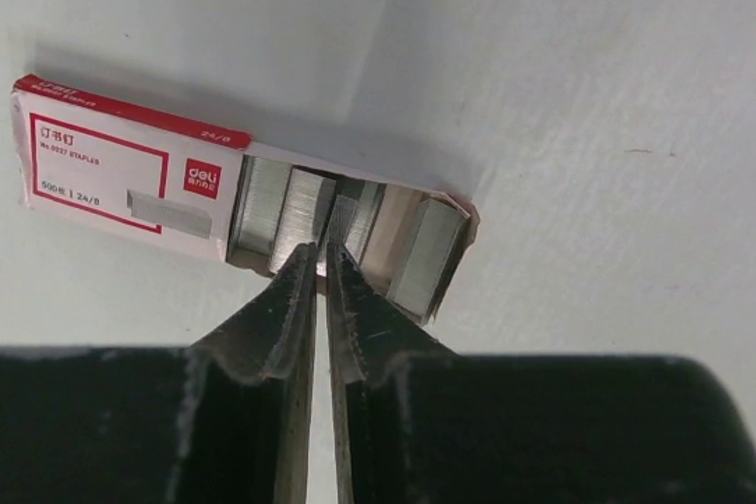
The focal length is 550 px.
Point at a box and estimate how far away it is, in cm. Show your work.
Position in the image: (158, 178)
Edges: (15, 136), (459, 263)
Apparent size = √((459 - 15)² + (263 - 136)²) = 462 px
True size ≈ 12.9 cm
Depth = focal length · true size / apparent size = 550 · 12.9 / 462 = 15.4 cm
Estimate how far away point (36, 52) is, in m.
0.15
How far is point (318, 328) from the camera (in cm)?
18.0
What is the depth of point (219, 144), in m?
0.14
